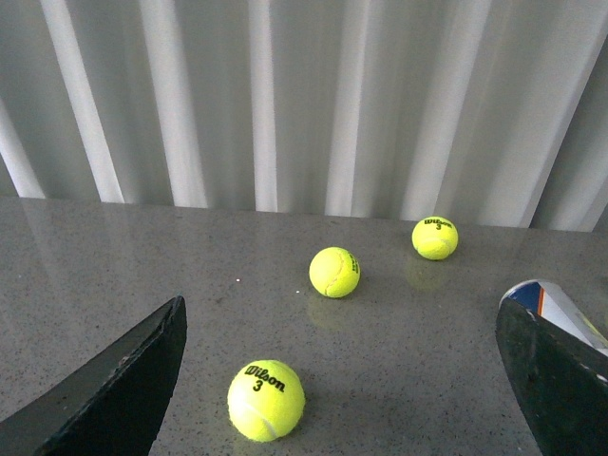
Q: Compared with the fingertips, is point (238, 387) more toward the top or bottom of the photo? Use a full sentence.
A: Point (238, 387) is nearer the bottom of the photo than the fingertips.
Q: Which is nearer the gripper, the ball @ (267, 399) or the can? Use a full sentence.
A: Of the can and the ball @ (267, 399), the one with less distance to the fingertips is the ball.
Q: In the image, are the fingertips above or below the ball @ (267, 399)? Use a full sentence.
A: The fingertips appear above the ball @ (267, 399) in the image.
